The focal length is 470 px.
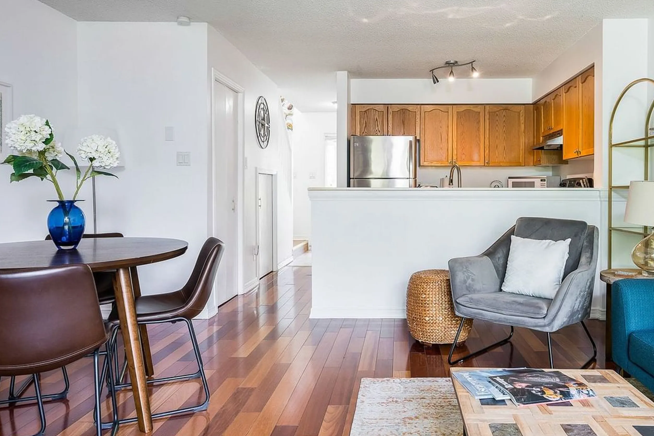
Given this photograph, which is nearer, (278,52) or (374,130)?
(278,52)

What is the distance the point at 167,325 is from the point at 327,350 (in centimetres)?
151

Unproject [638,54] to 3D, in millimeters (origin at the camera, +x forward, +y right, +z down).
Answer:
(3509, 2588, -1361)

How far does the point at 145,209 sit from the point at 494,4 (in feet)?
10.7

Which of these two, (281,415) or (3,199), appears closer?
(281,415)

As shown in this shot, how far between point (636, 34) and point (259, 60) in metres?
3.67

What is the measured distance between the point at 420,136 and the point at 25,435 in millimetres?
4703

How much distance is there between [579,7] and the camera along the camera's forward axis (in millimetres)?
3291

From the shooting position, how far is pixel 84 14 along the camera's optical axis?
4021mm

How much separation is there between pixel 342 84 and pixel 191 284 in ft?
11.8

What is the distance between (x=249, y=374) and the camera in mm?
2824

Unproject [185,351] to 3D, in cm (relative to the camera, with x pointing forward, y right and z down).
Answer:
(330, -92, 88)

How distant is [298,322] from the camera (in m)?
3.90

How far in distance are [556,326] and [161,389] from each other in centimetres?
219

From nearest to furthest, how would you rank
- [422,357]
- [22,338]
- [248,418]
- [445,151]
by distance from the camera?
[22,338], [248,418], [422,357], [445,151]

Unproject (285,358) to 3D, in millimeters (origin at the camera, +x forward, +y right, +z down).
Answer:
(3060, -243, 890)

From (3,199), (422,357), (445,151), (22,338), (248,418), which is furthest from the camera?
(445,151)

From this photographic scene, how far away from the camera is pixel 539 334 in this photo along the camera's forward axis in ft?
10.9

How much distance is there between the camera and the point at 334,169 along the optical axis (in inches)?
336

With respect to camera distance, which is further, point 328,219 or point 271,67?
point 271,67

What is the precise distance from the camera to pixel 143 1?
3.66 meters

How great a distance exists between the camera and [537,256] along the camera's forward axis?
287cm

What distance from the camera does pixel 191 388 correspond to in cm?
268
